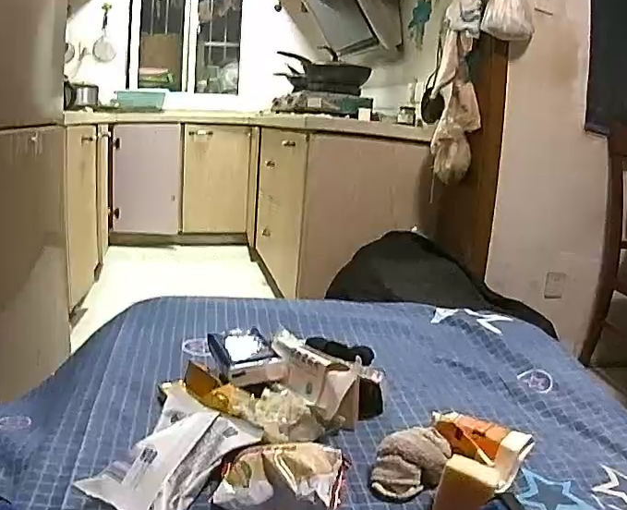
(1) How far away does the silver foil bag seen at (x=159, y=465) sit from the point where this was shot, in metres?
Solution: about 0.356 metres
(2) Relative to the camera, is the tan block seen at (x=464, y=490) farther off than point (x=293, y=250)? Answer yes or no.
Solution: no
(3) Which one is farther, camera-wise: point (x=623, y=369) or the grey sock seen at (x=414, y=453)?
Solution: point (x=623, y=369)
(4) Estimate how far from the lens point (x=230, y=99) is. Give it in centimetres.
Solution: about 381.4 centimetres
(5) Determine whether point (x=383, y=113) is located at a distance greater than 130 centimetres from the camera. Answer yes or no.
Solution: yes
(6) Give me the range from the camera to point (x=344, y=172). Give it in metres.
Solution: about 1.982 metres
